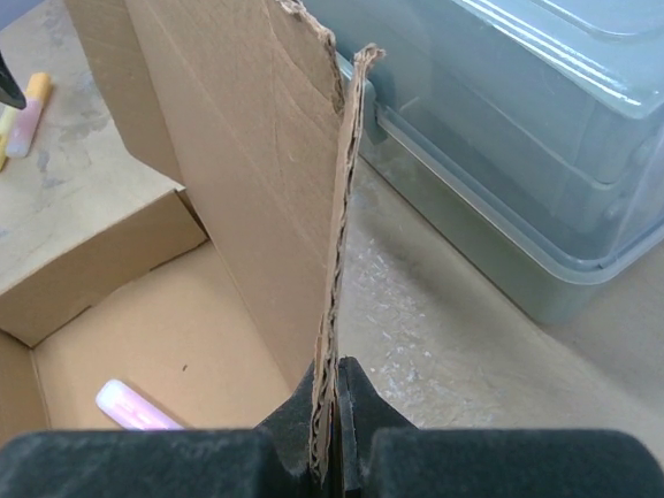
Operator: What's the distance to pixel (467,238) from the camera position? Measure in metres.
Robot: 0.352 m
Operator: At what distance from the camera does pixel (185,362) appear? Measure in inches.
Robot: 15.2 in
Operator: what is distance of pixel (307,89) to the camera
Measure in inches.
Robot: 3.7 in
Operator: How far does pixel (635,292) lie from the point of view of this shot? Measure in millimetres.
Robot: 347 mm
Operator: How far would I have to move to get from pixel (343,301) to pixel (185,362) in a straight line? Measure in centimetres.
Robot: 13.1 cm
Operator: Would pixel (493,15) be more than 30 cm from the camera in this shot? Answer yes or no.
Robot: No
